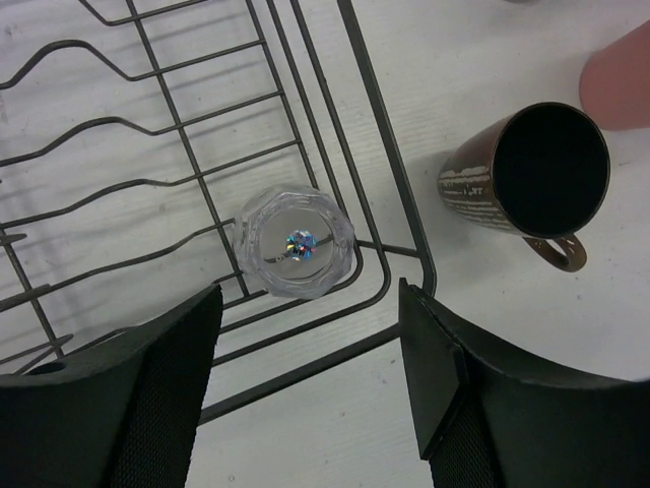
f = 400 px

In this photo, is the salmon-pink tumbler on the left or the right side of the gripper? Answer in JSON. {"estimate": "right"}
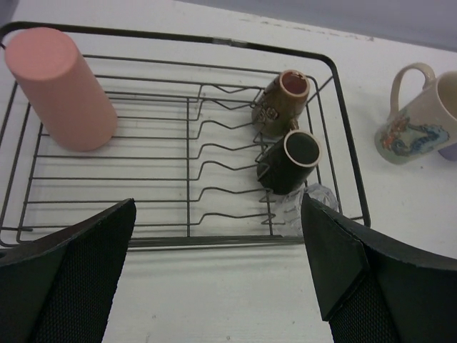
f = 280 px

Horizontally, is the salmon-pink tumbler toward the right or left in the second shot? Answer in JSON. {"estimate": "left"}
